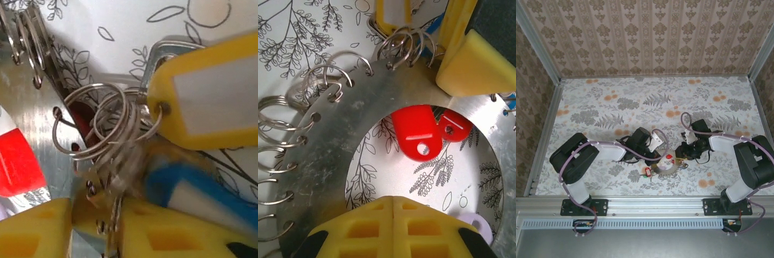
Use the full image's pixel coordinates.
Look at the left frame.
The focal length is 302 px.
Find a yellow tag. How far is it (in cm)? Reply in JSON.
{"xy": [257, 88], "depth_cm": 6.0}
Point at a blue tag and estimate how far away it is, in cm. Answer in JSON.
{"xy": [211, 200], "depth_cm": 7.4}
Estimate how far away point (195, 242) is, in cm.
6.6
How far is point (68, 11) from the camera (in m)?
0.087
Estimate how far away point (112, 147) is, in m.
0.077
